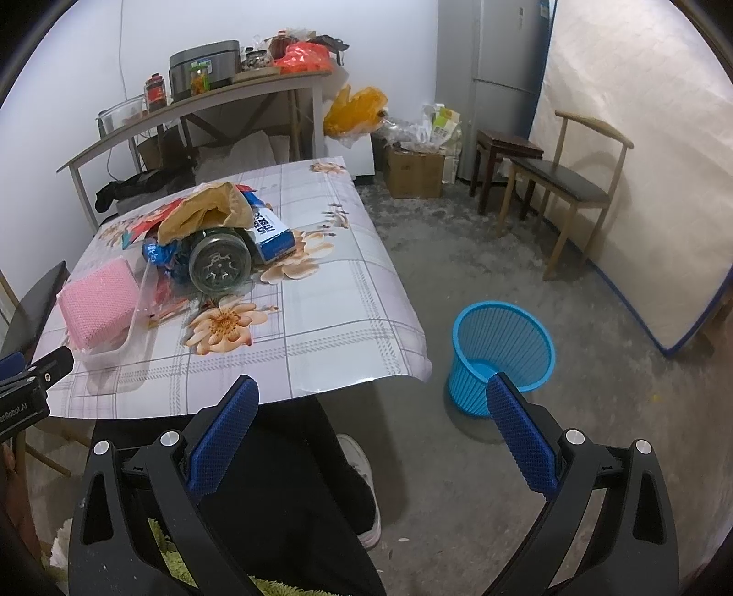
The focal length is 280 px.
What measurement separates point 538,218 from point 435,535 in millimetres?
1558

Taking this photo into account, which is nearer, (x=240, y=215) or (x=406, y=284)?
(x=240, y=215)

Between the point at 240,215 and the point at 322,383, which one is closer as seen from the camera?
the point at 322,383

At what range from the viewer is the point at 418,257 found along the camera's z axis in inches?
45.76

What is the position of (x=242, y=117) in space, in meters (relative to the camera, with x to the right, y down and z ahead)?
(-0.862, -1.201, 1.395)

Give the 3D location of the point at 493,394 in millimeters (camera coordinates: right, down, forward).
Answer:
(47, 37, 101)

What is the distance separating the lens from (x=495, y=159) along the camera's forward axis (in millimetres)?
1209

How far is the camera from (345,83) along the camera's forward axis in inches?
64.09

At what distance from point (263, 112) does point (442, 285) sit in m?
1.543

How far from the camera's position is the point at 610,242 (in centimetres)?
100.7

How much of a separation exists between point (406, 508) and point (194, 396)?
54.7cm

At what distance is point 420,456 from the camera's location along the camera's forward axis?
606mm

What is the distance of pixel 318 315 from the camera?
272 millimetres

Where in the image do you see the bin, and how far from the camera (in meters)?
(501, 348), 0.713 meters

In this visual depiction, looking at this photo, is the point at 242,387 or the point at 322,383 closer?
the point at 242,387

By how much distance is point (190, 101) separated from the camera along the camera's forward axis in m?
0.574

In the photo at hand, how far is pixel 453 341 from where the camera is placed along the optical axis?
582 mm

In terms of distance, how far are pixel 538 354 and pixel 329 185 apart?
1.984 feet
